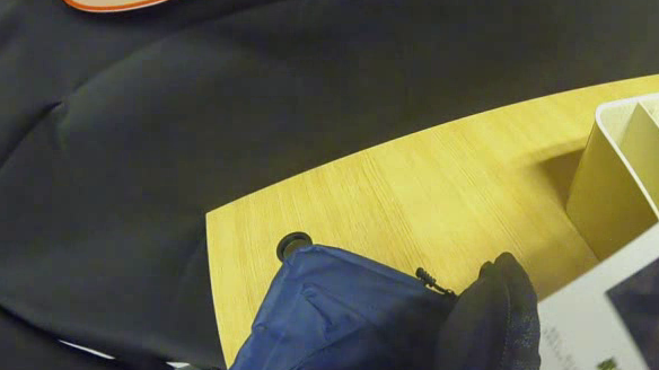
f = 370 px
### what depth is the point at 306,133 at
Approximately 53.0 centimeters

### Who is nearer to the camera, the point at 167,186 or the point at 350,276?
The point at 350,276

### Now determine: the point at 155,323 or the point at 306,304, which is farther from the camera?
The point at 155,323

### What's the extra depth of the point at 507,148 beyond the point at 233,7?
Approximately 21.5 centimeters

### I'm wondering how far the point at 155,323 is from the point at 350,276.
Approximately 51.2 centimeters

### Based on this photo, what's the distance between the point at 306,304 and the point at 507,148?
Approximately 42.3 centimeters

